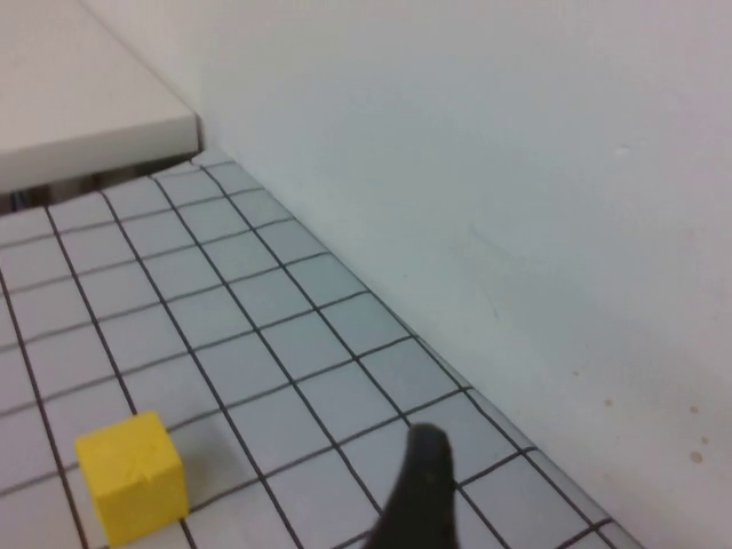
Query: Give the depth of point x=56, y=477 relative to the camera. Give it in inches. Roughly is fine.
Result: 13 in
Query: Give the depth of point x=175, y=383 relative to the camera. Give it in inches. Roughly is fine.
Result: 14 in
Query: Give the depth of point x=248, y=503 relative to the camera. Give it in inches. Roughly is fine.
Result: 12 in
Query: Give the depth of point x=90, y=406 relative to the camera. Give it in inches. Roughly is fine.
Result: 14 in
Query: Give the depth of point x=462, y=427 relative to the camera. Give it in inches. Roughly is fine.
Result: 14 in
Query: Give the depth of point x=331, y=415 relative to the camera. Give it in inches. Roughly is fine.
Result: 14 in
